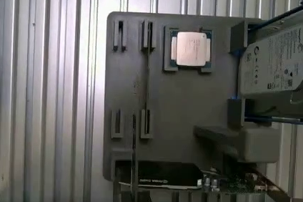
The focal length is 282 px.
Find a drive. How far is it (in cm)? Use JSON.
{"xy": [286, 67], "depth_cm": 27.0}
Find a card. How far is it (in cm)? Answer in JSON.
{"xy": [170, 177], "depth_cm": 29.7}
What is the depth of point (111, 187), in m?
0.371
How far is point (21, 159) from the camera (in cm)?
36.5
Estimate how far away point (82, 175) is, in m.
0.369
